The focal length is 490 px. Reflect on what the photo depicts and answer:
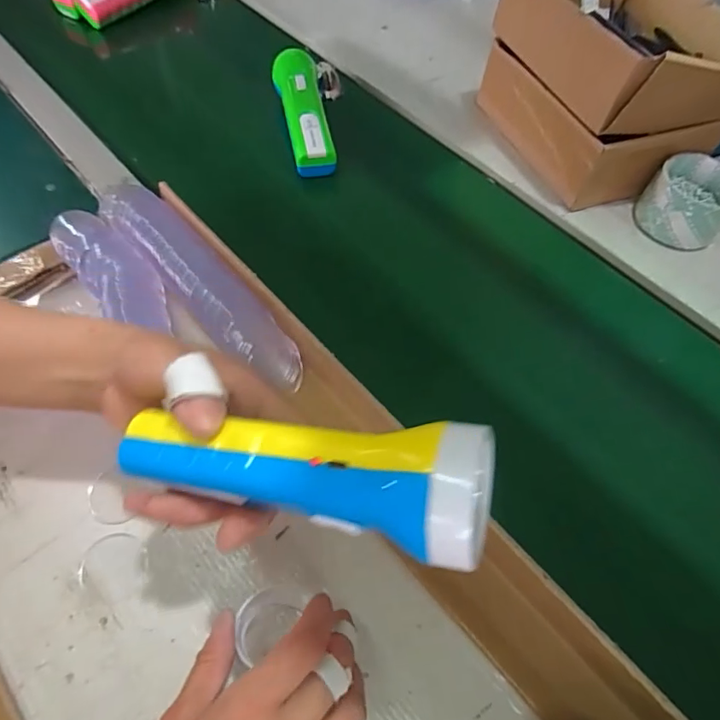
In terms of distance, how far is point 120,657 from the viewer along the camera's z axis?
29.0 cm

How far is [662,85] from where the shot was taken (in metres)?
0.44

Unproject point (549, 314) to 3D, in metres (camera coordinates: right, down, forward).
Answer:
(0.172, -0.039, 0.447)

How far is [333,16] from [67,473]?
726 mm

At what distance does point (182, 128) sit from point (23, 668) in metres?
0.96

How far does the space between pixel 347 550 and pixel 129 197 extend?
0.35 metres

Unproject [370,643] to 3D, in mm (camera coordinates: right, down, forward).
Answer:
(7, 182, 297)

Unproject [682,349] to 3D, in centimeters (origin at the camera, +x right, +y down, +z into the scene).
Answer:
(29.4, -0.8, 44.7)

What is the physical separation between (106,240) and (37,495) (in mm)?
219

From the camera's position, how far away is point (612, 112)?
0.45 m

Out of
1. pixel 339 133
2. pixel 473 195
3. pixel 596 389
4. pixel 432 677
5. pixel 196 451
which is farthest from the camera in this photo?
pixel 339 133

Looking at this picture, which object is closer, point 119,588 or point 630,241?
point 119,588

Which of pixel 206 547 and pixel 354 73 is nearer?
pixel 206 547

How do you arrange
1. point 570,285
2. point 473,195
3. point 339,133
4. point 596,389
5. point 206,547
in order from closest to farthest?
1. point 206,547
2. point 596,389
3. point 570,285
4. point 473,195
5. point 339,133

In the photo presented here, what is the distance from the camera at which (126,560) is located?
32.0 centimetres

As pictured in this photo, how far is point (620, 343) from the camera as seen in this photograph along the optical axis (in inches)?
17.33

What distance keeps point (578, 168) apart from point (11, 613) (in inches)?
23.71

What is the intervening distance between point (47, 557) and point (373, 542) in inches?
8.81

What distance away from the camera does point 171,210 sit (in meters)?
0.43

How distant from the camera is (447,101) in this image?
2.083 ft

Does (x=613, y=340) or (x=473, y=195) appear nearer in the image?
(x=613, y=340)

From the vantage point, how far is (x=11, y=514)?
33.7cm

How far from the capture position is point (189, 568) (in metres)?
0.32
